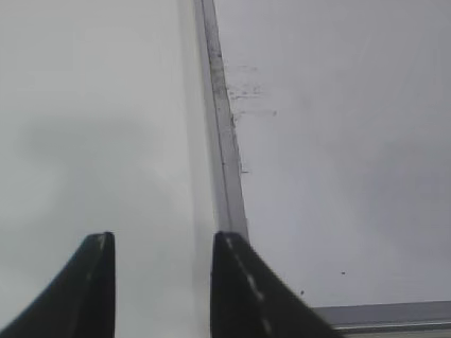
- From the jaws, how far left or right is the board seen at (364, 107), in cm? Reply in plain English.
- Compared with the fingertips, the board seen at (364, 107) sits off to the side by 15.4 centimetres to the right.
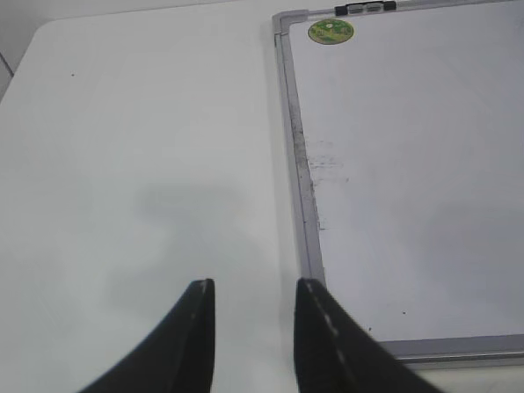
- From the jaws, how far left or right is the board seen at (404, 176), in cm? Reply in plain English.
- Compared with the fingertips, the board seen at (404, 176) sits off to the side by 14.0 centimetres to the right.
